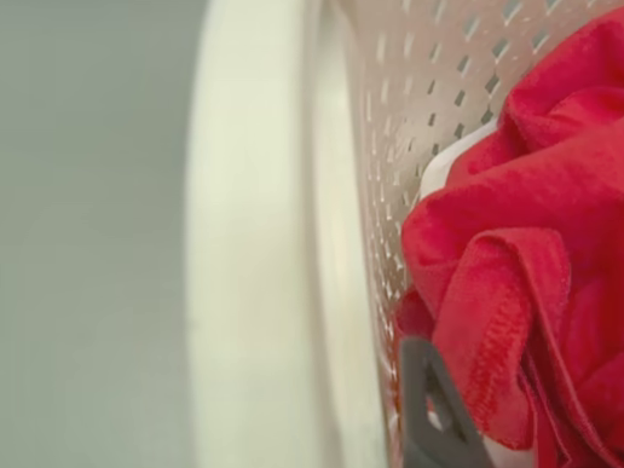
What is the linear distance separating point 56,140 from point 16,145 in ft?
0.06

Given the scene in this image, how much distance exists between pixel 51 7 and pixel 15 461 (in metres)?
0.21

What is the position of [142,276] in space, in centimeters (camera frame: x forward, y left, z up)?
(24.7, 6.8, -1.8)

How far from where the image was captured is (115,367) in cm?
23.0

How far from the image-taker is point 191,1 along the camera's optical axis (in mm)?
296

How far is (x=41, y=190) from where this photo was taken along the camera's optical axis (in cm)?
28.4

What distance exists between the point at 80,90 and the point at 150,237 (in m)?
0.09

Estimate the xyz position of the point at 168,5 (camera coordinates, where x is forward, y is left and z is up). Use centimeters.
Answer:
(30.0, 6.5, 10.3)

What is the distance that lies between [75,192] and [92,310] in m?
0.06

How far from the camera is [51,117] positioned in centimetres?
29.3

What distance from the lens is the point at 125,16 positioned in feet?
0.99

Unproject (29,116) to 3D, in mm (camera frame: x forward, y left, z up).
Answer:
(294, 128, 52)

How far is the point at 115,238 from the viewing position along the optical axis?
26.3 cm

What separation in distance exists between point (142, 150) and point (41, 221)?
55mm

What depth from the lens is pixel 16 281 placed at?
0.894 feet

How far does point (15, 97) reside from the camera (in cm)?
29.7

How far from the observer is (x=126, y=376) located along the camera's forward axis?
0.23 metres
